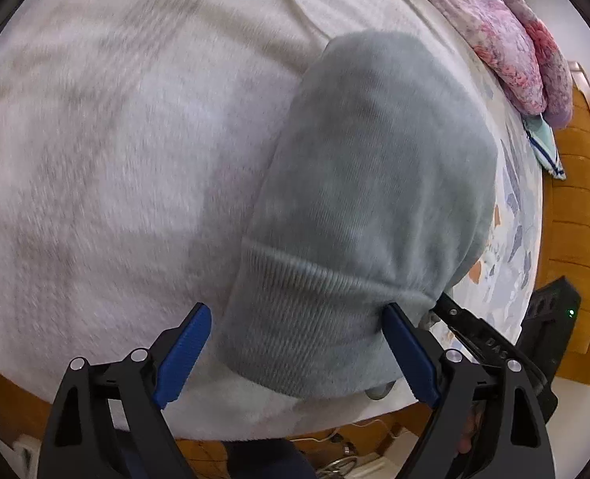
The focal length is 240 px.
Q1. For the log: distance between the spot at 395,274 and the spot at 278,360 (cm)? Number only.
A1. 7

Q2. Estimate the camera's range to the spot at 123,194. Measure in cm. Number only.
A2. 11

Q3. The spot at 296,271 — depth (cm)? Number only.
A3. 9

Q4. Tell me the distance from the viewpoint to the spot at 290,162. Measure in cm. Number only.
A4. 11

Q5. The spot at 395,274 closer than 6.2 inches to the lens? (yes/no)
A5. yes

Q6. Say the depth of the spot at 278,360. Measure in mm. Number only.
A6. 101

